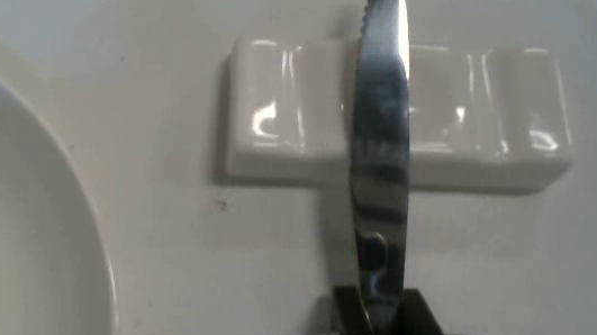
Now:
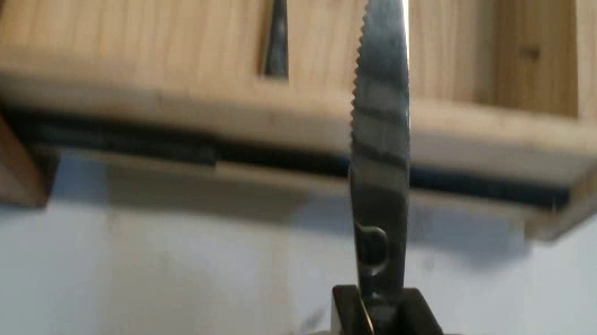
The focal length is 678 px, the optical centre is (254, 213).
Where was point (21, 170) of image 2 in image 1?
out of view
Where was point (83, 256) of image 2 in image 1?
out of view
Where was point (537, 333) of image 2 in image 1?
out of view
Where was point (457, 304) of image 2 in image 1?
out of view
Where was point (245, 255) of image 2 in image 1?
out of view
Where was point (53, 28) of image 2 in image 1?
out of view
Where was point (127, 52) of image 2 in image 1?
out of view
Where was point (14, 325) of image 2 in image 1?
out of view
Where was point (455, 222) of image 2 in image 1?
out of view
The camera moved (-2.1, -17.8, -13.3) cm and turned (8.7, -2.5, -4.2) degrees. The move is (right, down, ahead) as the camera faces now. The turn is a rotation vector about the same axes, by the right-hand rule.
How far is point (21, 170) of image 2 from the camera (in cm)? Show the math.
Match in image 1: out of view, so can't triangulate
Depth ≈ 35.3 cm
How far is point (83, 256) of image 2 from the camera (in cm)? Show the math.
Match in image 1: out of view, so can't triangulate
Depth ≈ 38.6 cm
